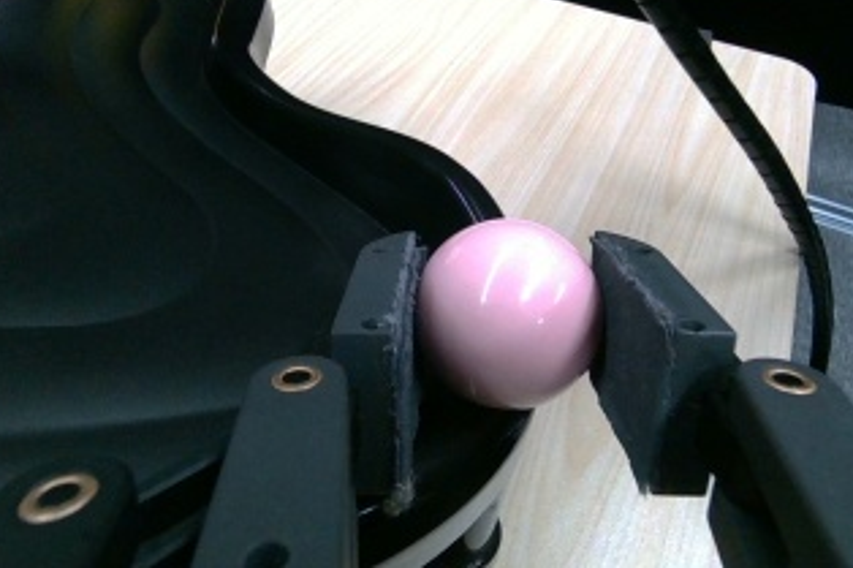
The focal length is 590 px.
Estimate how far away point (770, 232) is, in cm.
30.4
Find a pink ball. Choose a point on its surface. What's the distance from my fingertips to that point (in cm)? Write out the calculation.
Where the fingertips would meet: at (504, 281), depth ~ 11.4 cm
Pink ball: at (509, 311), depth ~ 8.7 cm
Ahead = object depth - fingertip depth = 8.7 - 11.4 = -2.7 cm
Right of the fingertips ~ -0.1 cm
Down from the fingertips ~ 0.3 cm
Total distance = sqrt(ahead**2 + right**2 + down**2) = sqrt((-2.7)**2 + (-0.1)**2 + 0.3**2) = 2.7 cm
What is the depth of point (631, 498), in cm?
20.9
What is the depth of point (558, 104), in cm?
37.1
